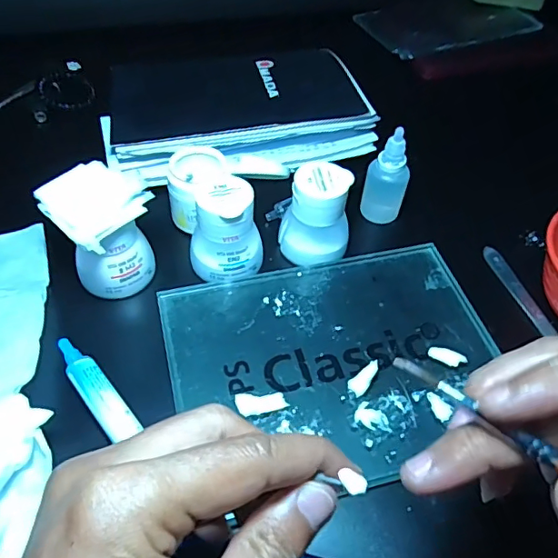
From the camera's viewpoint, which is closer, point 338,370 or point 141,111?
point 338,370

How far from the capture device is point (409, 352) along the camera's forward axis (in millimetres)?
322

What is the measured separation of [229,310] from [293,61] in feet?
0.89

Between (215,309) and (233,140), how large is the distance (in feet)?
0.46

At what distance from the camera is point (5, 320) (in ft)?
1.01

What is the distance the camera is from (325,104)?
0.43 m

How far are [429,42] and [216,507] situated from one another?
55.2 cm

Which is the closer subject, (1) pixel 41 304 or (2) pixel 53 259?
(1) pixel 41 304

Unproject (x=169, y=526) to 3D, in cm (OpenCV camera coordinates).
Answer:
(-3.0, 6.7, 14.0)

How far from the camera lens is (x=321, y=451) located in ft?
0.56

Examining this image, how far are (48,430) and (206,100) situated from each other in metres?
0.28

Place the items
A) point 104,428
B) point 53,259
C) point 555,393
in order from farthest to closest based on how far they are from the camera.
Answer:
point 53,259, point 104,428, point 555,393

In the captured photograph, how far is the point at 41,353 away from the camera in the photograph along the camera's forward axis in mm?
295

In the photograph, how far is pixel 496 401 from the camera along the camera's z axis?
0.15 m

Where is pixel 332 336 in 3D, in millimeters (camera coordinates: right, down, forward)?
(33, 36, 324)

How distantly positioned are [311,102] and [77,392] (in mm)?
291

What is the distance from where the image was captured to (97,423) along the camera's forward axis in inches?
11.05

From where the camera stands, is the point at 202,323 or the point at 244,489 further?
the point at 202,323

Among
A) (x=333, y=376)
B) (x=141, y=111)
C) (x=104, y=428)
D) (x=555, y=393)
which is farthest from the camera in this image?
(x=141, y=111)

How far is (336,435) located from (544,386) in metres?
0.15

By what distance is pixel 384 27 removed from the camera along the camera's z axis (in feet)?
1.89

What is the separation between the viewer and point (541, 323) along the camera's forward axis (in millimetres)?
347

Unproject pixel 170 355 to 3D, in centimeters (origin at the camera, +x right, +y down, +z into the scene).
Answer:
(-6.6, 4.7, 31.4)
